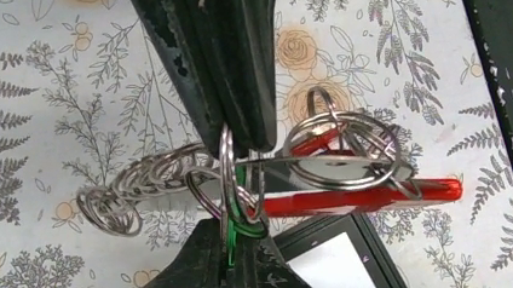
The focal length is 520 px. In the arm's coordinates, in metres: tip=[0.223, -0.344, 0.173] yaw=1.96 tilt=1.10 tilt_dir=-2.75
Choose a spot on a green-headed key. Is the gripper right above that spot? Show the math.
Green-headed key: at (232, 232)
Spot straight below the gripper: (240, 262)
Error right in the image ≈ -0.001 m
Error up in the image ≈ -0.003 m
Image right, in the arm's axes = (cos(yaw), sin(yaw)) = (cos(1.96), sin(1.96)) = (-0.379, 0.925)
Image up, in the arm's axes = (-sin(yaw), cos(yaw)) = (-0.925, -0.379)
Move = error right * image right + error up * image up = -0.001 * (-0.379, 0.925) + (-0.003) * (-0.925, -0.379) = (0.003, 0.000) m
New position = tip + move = (0.223, -0.344) + (0.003, 0.000) = (0.226, -0.344) m
Distance to move = sqrt(0.003^2 + 0.000^2) = 0.003 m
Lined up (within 0.02 m)? 0.003 < 0.02, so yes
